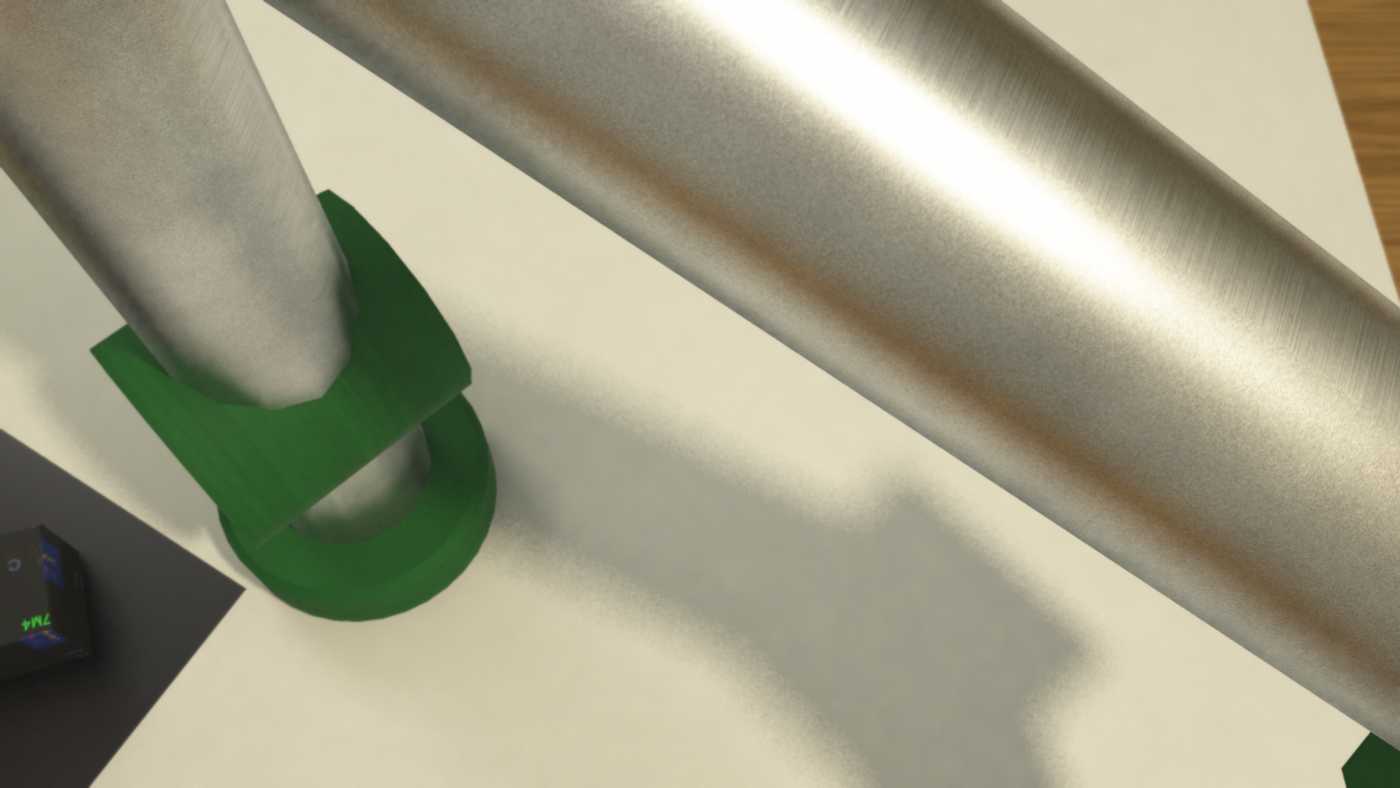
[request] Point 13,650 is how far from the camera?
[reply] 49.4 cm.
[request] distance camera point 710,402
[reply] 57.7 cm.
[request] Kindly provide the distance between point 448,281 and point 58,640.
[reply] 22.5 cm.
[request] Which one is farther, camera-wise: point 58,640 or point 1392,490?
[reply] Point 58,640.
[request] Which lies at the greater depth: point 271,425 or point 116,138?
[reply] Point 271,425.
